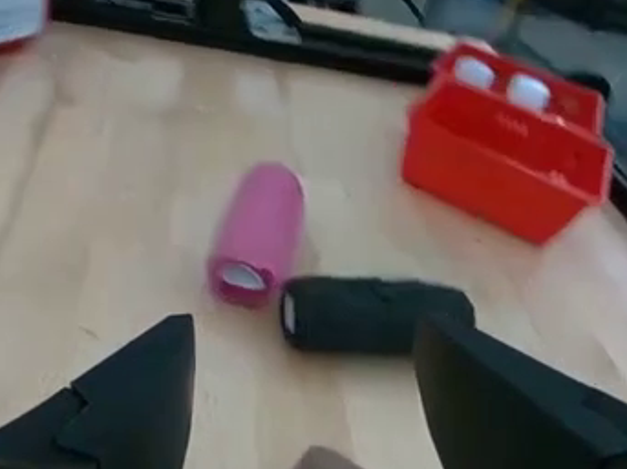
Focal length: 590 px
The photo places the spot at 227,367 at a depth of 30 cm.
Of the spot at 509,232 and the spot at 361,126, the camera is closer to the spot at 509,232.
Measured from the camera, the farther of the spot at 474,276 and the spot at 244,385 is the spot at 474,276.
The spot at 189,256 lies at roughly 36 cm from the camera.
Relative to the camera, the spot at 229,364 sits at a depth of 30 cm.
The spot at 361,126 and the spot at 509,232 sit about 16 cm from each other.
